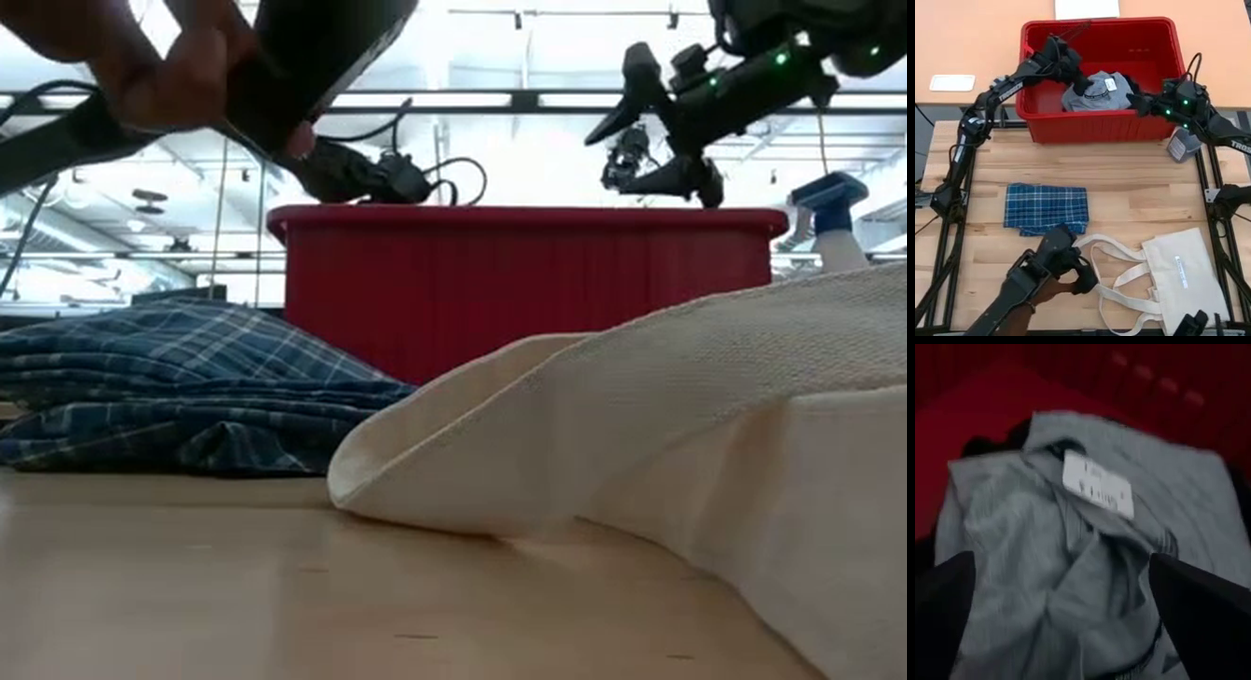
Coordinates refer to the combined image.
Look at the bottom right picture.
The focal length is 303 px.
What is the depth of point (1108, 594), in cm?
16.0
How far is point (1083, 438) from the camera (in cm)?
21.5
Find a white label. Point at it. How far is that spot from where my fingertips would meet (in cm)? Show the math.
Where the fingertips would meet: at (1067, 568), depth: about 11.0 cm
White label: at (1098, 484), depth: about 18.6 cm
Forward = object depth - fingertip depth = 18.6 - 11.0 = 7.6 cm
Right of the fingertips: about 2.6 cm
Down from the fingertips: about -3.8 cm
Total distance = sqrt(forward^2 + right^2 + down^2) = sqrt(7.6^2 + 2.6^2 + (-3.8)^2) = 8.9 cm
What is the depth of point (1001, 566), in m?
0.155
